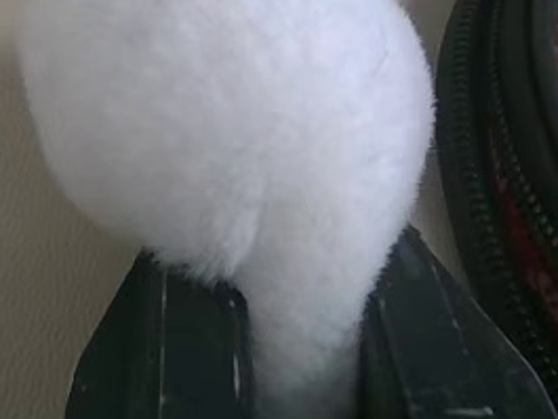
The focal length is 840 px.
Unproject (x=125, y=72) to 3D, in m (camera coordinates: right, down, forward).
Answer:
(-0.013, -0.011, 0.067)

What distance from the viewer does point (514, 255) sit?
0.387 feet

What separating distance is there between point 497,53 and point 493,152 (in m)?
0.016

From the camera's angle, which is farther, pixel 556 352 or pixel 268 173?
pixel 556 352

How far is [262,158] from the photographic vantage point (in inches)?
2.62

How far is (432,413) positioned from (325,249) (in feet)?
0.049

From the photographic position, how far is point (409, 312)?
6.9 centimetres

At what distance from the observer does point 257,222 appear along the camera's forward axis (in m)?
0.067

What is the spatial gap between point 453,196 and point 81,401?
7.6 centimetres

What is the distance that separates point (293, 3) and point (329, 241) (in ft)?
0.066

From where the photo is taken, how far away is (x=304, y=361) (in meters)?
0.069

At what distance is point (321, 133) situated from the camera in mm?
67

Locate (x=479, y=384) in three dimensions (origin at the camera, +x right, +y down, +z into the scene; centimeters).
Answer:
(1.5, 1.3, 6.6)

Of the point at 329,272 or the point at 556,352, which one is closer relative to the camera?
the point at 329,272

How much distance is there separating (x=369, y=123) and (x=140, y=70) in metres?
0.020

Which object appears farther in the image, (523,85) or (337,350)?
(523,85)

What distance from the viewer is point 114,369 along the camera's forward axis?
0.211 feet

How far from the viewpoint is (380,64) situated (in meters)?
0.072

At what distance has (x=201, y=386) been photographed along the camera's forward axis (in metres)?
0.062

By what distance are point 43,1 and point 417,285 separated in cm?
4.3

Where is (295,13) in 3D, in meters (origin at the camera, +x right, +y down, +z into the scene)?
(0.001, -0.016, 0.069)
